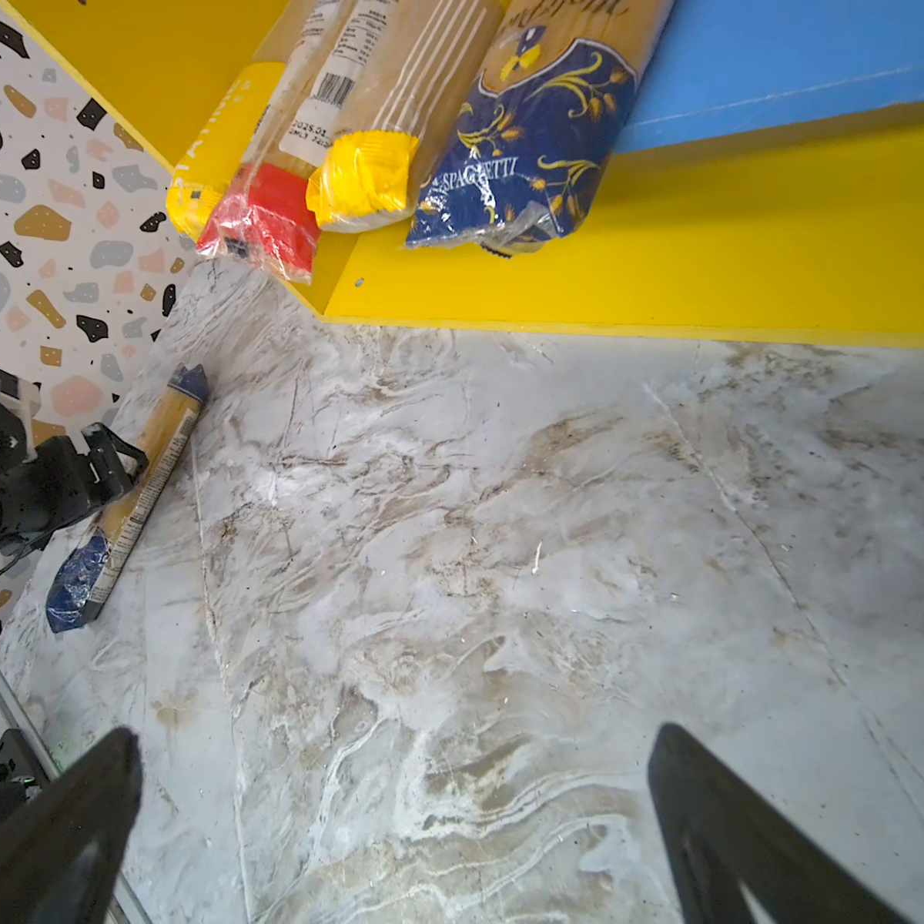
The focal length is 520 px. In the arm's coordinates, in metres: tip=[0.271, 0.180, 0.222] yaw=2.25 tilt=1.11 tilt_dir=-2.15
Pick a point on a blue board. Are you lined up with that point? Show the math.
Blue board: at (754, 65)
Spot straight below the gripper: (627, 779)
Error right in the image ~ 0.122 m
Error up in the image ~ 0.205 m
Image right, in the arm's axes = (cos(yaw), sin(yaw)) = (cos(2.25), sin(2.25)) = (-0.628, 0.778)
Image up, in the arm's axes = (-sin(yaw), cos(yaw)) = (-0.778, -0.628)
Move = error right * image right + error up * image up = 0.122 * (-0.628, 0.778) + 0.205 * (-0.778, -0.628) = (-0.236, -0.034) m
New position = tip + move = (0.271, 0.180) + (-0.236, -0.034) = (0.035, 0.146) m
Length of the move = sqrt((-0.236)**2 + (-0.034)**2) = 0.238 m
Lined up (within 0.02 m)? 0.238 >= 0.02, so no
